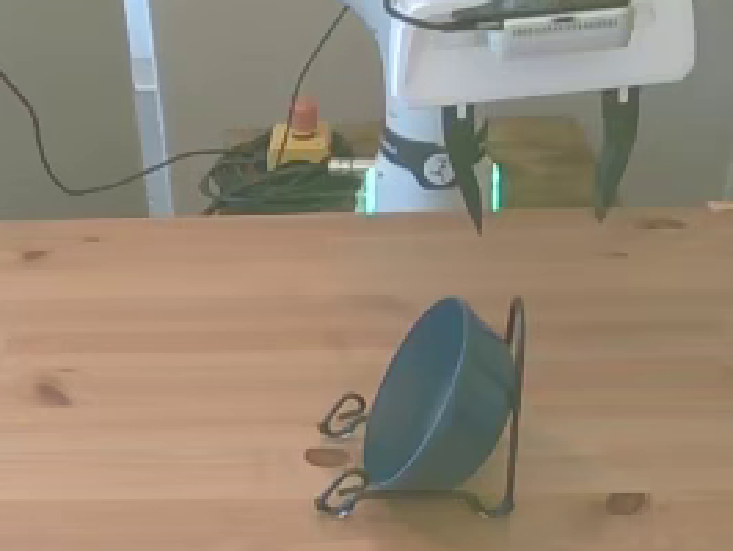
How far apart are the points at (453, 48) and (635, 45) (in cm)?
11.6
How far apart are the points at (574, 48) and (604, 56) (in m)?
0.02
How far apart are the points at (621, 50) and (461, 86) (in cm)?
10.4
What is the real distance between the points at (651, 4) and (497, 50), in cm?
10.0
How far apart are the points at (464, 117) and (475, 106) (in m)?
0.01
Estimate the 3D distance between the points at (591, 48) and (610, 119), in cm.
5.5
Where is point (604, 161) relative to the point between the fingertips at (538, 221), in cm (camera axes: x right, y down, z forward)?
3.7, -3.9, -3.2
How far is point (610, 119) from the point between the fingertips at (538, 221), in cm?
8.8
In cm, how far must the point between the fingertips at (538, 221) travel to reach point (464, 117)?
10.1
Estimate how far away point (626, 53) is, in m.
0.69
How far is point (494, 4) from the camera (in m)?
0.67
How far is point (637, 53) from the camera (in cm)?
69.5
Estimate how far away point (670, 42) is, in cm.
69.2
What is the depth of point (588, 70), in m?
0.70
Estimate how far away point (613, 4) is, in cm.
68.3
